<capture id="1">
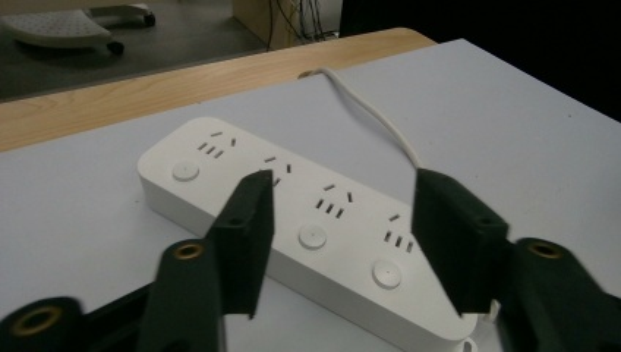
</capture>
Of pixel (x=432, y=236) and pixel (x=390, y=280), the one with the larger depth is pixel (x=390, y=280).
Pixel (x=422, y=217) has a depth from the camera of 3.9 inches.
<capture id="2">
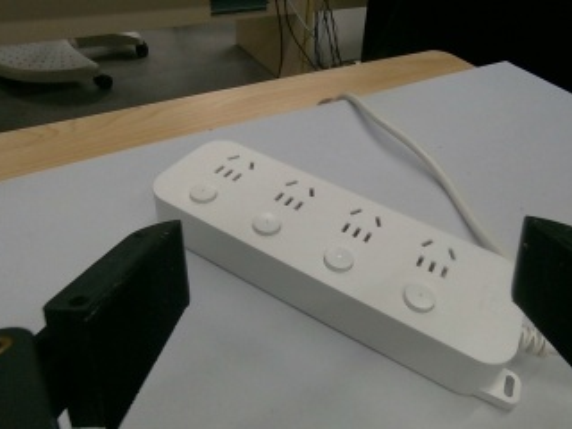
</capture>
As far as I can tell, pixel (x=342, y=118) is 13.6 inches from the camera.
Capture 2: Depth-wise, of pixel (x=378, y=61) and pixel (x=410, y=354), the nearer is pixel (x=410, y=354).
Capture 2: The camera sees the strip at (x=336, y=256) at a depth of 7.5 inches.
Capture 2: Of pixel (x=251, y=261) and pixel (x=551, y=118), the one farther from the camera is pixel (x=551, y=118).
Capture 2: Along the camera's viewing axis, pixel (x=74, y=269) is 8.5 inches out.
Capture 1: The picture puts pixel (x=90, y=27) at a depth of 53.4 inches.
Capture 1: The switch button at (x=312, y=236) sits 6.5 inches from the camera.
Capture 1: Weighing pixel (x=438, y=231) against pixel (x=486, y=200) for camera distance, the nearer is pixel (x=438, y=231).
